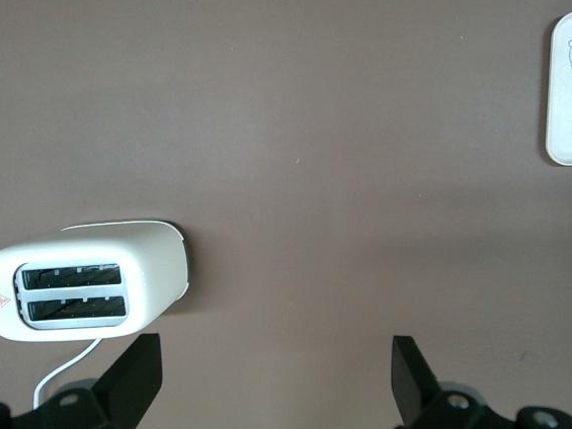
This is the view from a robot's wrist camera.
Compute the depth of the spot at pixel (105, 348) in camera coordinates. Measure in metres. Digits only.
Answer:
0.671
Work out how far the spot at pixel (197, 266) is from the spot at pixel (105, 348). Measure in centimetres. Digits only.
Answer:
21.7
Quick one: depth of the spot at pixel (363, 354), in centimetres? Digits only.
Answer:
63.7
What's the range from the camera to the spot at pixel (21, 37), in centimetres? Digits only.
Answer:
61.9
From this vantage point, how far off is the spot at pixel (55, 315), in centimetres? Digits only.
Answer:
51.7
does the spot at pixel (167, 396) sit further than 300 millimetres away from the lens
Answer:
yes
